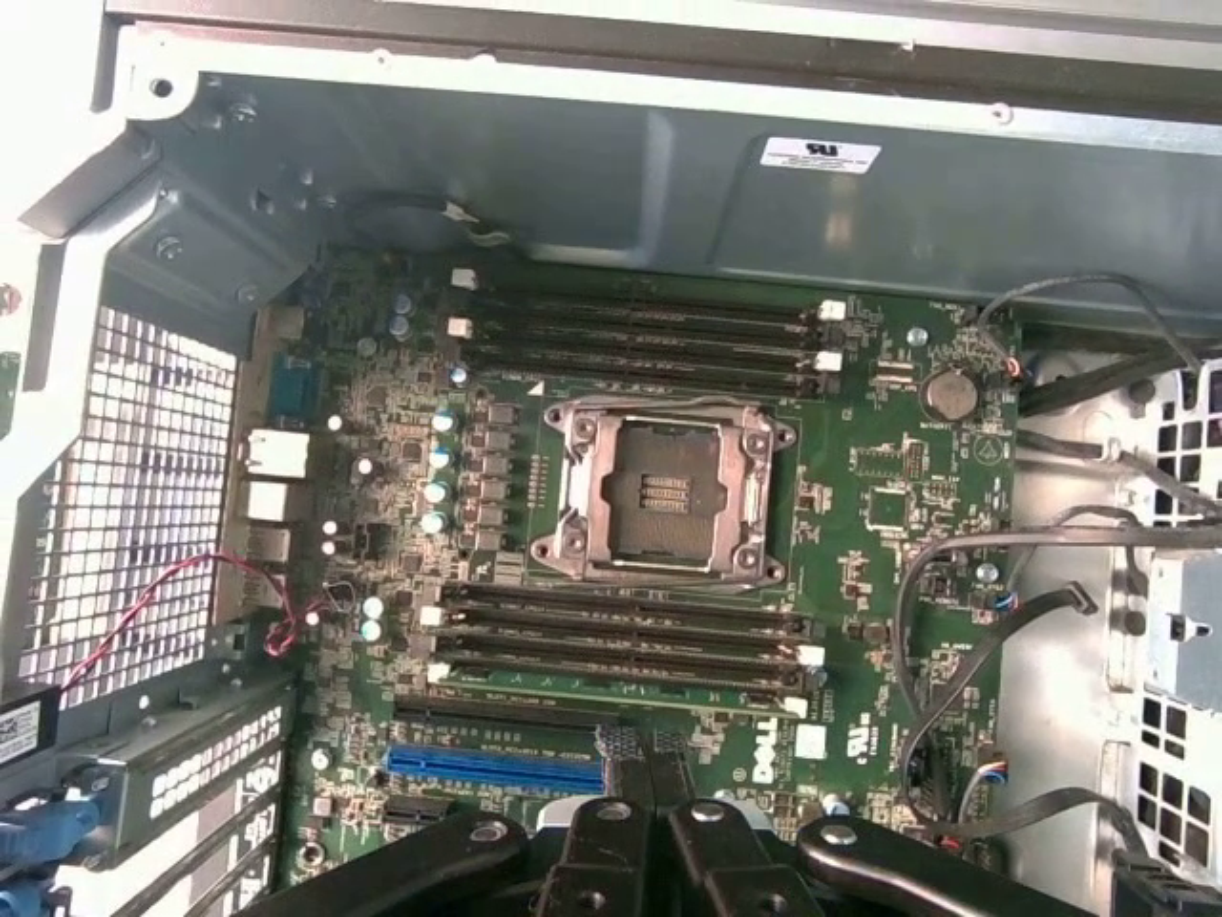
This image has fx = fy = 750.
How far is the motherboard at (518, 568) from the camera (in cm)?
30.6
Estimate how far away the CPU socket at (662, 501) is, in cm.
30.4
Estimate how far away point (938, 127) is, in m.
0.169
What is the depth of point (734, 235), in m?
0.270
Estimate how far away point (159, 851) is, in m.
0.221
